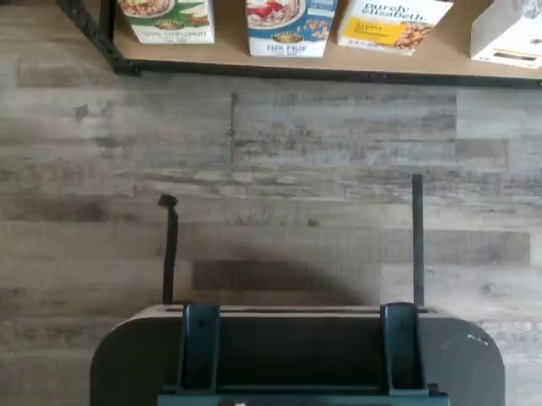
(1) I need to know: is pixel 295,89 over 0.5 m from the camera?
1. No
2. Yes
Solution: 2. Yes
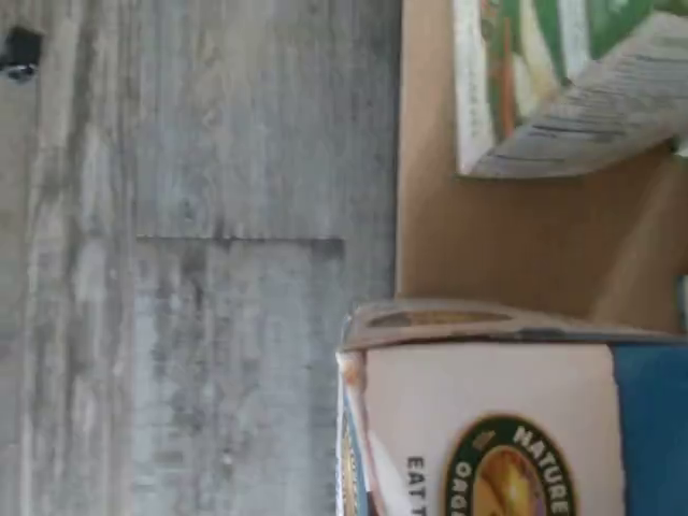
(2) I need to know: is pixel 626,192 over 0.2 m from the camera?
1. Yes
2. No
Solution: 1. Yes
